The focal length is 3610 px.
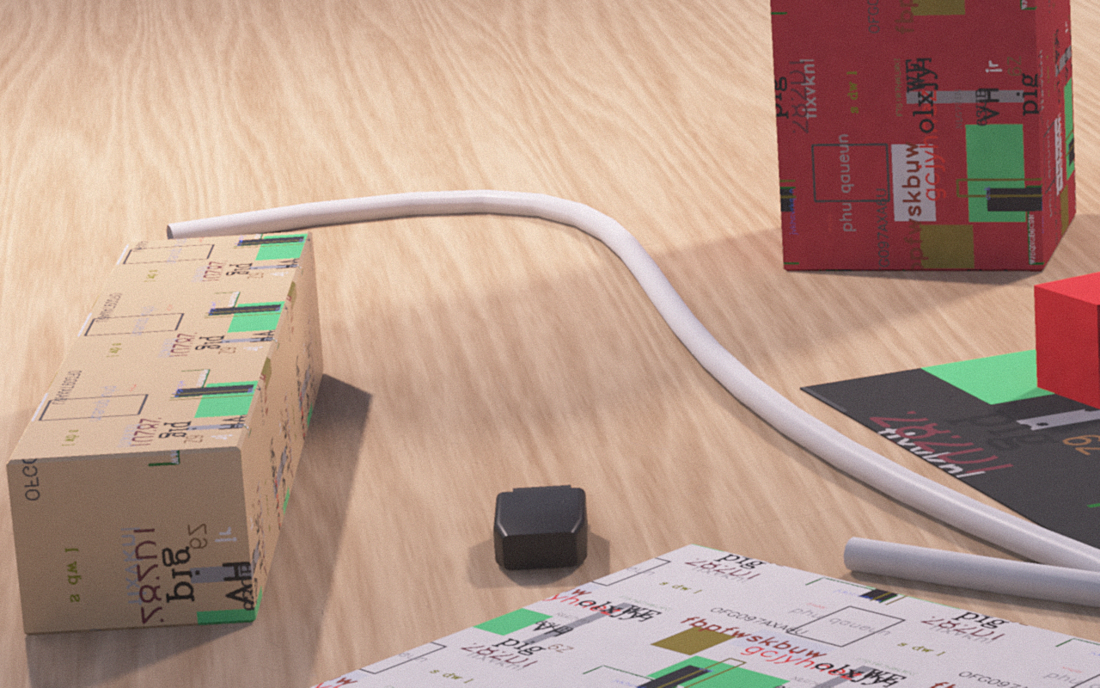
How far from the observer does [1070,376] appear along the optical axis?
831mm

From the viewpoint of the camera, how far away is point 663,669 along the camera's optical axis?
64.9cm

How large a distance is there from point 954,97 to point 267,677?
0.332 metres

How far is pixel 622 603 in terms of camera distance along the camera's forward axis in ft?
2.251

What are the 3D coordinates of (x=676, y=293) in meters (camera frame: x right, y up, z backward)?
(0.033, 0.013, -0.931)

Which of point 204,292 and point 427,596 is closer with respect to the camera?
point 427,596

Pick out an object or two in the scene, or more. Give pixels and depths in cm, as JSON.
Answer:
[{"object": "plug", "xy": [540, 527], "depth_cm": 73.6}]

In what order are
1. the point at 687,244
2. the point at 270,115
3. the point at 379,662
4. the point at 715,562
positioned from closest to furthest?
the point at 379,662, the point at 715,562, the point at 687,244, the point at 270,115

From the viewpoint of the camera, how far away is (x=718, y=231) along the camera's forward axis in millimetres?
1024

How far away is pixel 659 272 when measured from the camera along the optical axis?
954 mm

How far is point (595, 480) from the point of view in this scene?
0.797 metres

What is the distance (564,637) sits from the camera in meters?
0.669

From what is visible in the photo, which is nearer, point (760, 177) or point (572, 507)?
point (572, 507)

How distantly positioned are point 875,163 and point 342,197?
20.8 centimetres

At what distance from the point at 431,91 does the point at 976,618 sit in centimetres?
62.6

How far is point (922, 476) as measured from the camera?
2.571 ft

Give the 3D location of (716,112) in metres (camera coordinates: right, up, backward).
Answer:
(0.055, 0.077, -1.193)
